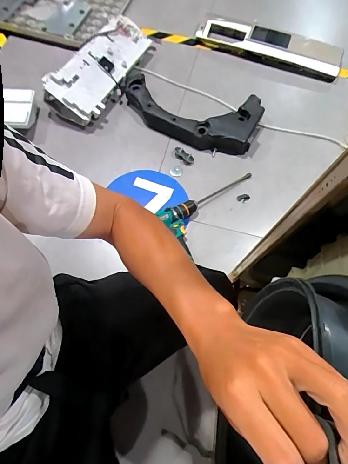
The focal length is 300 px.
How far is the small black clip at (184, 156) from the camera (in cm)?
102.6
